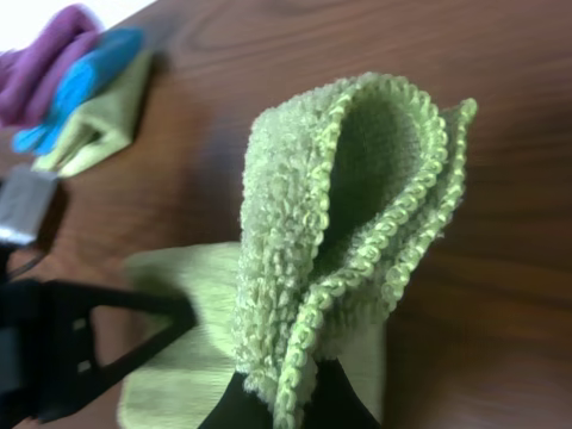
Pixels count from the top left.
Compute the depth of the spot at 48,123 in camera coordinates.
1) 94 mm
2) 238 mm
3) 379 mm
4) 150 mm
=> 3
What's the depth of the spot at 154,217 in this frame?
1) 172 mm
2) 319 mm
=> 2
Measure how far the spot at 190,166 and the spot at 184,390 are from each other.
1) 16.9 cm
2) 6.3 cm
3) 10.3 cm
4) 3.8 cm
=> 1
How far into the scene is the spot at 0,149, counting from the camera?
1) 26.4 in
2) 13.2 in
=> 1
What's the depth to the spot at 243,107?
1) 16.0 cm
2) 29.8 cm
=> 2
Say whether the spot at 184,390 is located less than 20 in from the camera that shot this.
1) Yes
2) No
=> 1
